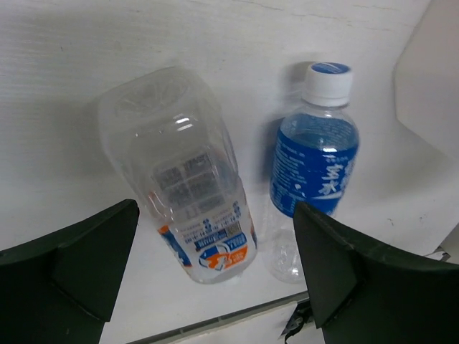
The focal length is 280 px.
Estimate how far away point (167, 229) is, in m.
0.171
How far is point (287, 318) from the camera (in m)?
0.494
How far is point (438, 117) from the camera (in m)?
0.222
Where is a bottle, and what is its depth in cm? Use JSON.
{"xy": [214, 227], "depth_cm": 18.1}
